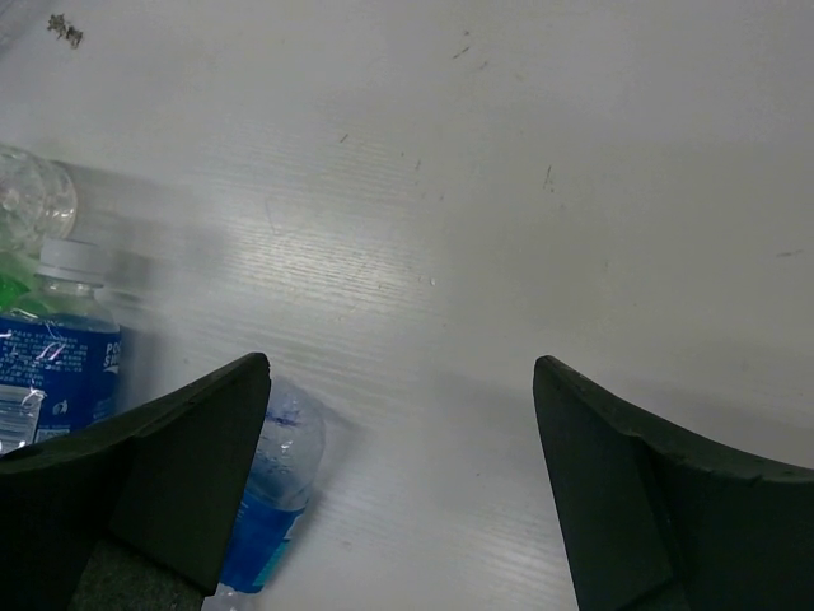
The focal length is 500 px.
If you swept your gaze across the photo from one side edge to the other, which edge, right or left, should you start from to reach the blue-labelled bottle at [60, 340] as late as possible?
right
If an object at the centre and the blue-labelled bottle at [60, 340] were listed from right to left, would the blue-labelled bottle at [60, 340] be listed before or after the centre object?
after
